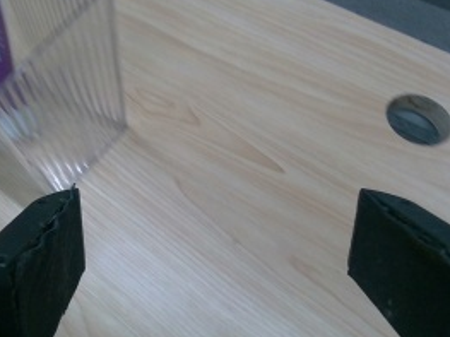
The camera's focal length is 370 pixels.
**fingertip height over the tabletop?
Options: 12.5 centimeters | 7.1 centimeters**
12.5 centimeters

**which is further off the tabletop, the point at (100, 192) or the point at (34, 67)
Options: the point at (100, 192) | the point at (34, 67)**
the point at (34, 67)

